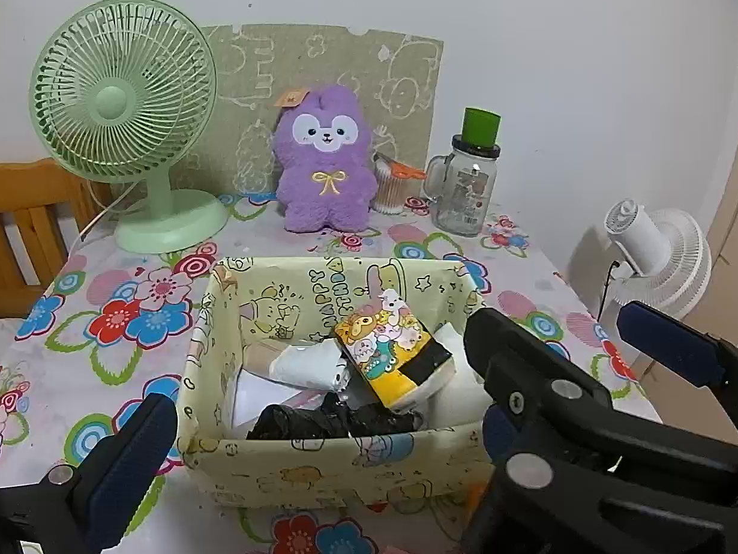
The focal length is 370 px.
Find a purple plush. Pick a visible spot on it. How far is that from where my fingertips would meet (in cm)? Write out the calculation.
Where the fingertips would meet: at (327, 388), depth ≈ 13.1 cm
Purple plush: at (324, 160), depth ≈ 46.8 cm
Ahead = object depth − fingertip depth = 46.8 − 13.1 = 33.7 cm
Right of the fingertips ≈ -0.4 cm
Down from the fingertips ≈ -20.8 cm
Distance = √(ahead² + right² + down²) = √(33.7² + (-0.4)² + (-20.8)²) = 39.6 cm
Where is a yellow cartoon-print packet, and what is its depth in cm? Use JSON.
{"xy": [387, 352], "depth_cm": 22.5}
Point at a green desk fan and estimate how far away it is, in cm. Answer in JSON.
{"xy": [125, 111], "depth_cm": 29.8}
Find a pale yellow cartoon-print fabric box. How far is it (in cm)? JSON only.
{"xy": [324, 463], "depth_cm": 15.7}
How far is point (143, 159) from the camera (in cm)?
35.3
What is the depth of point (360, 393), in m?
0.252
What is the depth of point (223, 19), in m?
0.424
